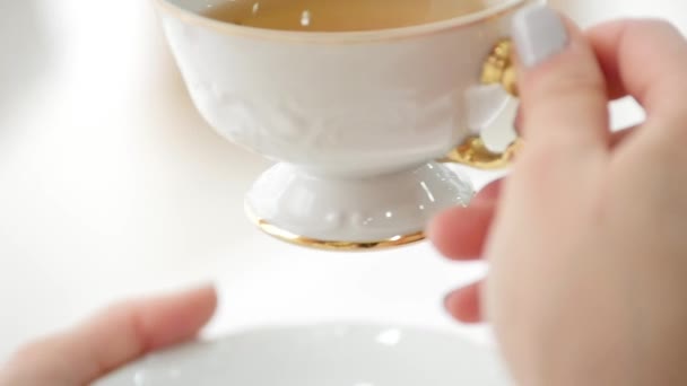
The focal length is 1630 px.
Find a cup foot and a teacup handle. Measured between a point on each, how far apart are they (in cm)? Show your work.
Cup foot: pixel (354, 205), depth ≈ 35.9 cm
Teacup handle: pixel (476, 142), depth ≈ 34.6 cm
Gap across the image ≈ 2.9 cm
Depth gap = 35.9 - 34.6 = 1.3 cm
Straight-line distance = sqrt(gap across the image^2 + depth gap^2) = sqrt(2.9^2 + 1.3^2) = 3.2 cm
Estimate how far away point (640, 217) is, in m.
0.278
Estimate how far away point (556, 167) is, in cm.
28.6
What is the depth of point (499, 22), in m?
0.318
